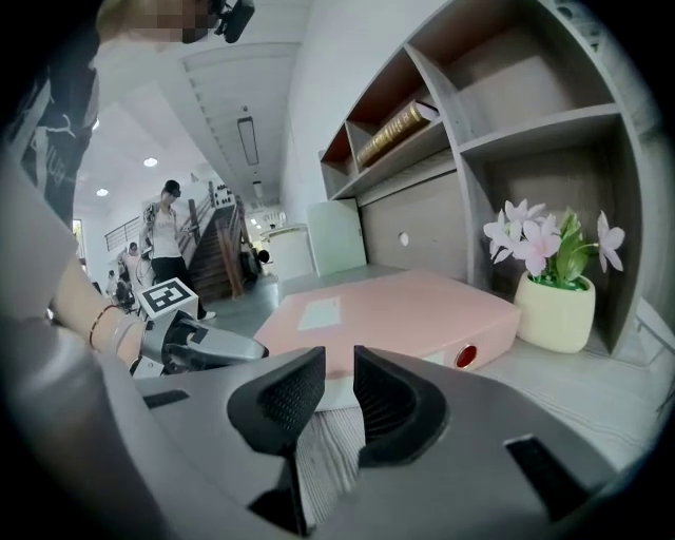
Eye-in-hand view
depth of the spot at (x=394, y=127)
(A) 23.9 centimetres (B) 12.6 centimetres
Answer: (A) 23.9 centimetres
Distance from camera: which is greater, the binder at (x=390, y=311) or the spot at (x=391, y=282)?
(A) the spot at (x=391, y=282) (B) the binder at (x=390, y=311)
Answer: (A) the spot at (x=391, y=282)
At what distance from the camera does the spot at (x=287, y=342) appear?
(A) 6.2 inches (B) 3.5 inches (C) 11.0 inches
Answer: (A) 6.2 inches
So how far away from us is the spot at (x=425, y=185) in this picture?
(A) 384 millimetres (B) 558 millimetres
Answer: (A) 384 millimetres
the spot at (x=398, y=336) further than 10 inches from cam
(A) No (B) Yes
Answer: (A) No
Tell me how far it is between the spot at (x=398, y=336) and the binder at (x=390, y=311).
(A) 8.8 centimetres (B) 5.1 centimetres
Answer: (B) 5.1 centimetres
